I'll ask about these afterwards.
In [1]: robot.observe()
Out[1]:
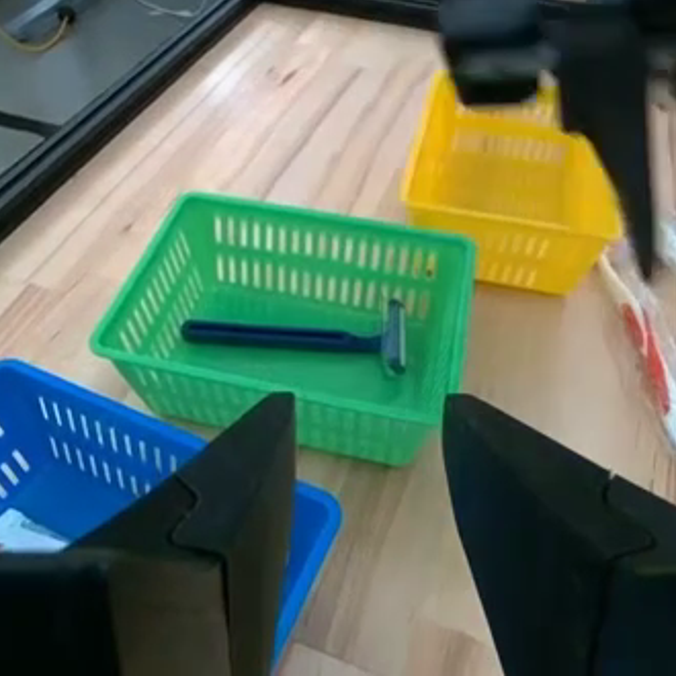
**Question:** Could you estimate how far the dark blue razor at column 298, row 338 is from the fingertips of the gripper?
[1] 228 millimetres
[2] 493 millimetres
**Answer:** [1]

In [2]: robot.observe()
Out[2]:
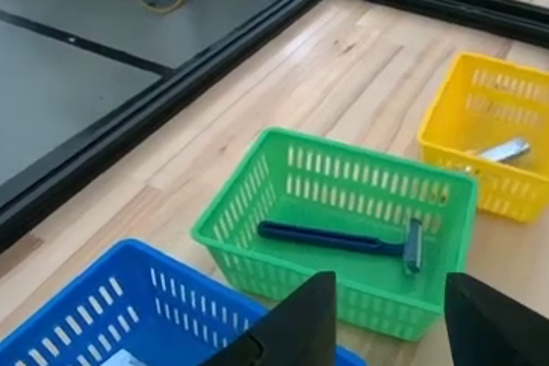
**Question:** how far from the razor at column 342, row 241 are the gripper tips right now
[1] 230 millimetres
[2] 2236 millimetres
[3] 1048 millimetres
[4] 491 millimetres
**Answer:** [1]

